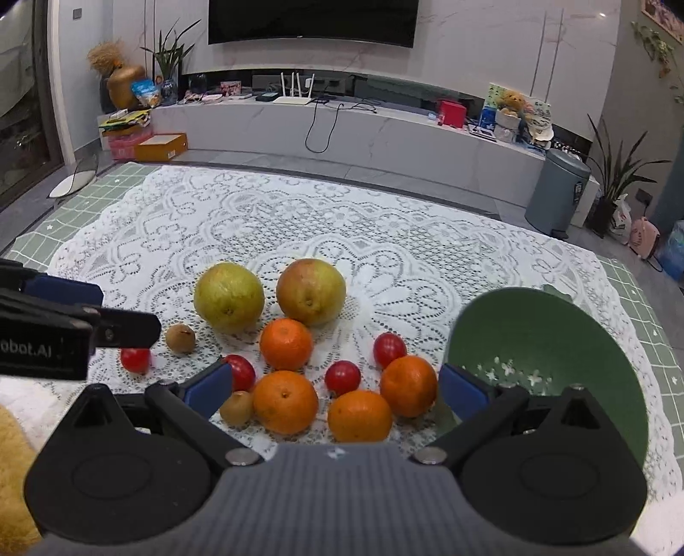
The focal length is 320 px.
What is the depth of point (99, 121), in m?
1.697
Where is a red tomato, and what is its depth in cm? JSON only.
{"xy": [388, 348], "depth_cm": 26.7}
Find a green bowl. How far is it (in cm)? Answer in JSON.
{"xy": [526, 336], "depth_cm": 26.3}
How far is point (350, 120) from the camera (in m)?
1.502
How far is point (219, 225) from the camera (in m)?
0.424
